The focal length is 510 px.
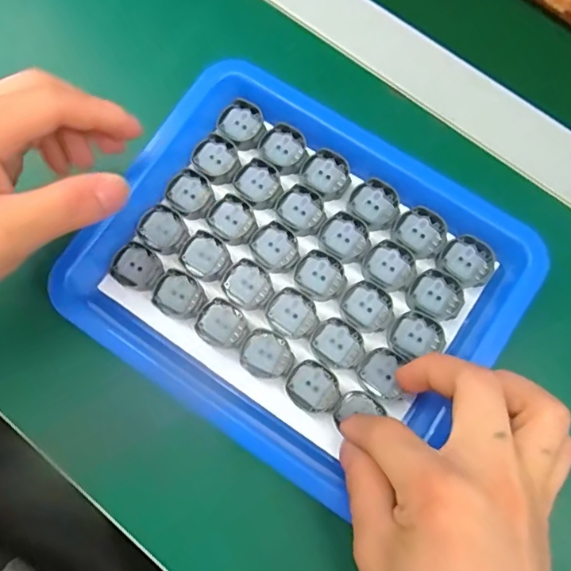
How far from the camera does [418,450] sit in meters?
0.197

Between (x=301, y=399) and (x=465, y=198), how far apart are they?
13.8cm

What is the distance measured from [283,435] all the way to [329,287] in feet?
0.272

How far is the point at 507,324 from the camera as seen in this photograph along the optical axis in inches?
10.21

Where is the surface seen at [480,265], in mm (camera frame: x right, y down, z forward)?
(107, -11, 279)

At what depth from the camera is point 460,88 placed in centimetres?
31.0

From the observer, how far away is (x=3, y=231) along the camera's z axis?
0.670 feet

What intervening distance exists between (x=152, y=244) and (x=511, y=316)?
7.79 inches

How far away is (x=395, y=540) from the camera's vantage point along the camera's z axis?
188 mm

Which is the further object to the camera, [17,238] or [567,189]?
[567,189]

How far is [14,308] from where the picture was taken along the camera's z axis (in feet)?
0.994

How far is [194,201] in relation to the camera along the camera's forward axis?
0.295 m

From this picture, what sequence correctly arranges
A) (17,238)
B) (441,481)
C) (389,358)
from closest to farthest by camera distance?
(441,481) → (17,238) → (389,358)

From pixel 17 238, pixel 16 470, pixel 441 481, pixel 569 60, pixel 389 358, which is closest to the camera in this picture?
pixel 441 481

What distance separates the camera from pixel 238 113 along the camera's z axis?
0.302 meters

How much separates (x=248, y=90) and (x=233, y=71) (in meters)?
0.013

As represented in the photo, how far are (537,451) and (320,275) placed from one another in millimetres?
134

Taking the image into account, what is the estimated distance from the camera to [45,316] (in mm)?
309

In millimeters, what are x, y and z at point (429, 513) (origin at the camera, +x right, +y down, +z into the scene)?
(51, 81, 180)

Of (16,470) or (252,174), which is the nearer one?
(252,174)

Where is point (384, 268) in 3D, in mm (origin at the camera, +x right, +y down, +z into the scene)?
(55, -9, 280)

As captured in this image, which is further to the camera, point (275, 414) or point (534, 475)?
point (275, 414)

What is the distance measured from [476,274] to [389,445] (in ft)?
0.391
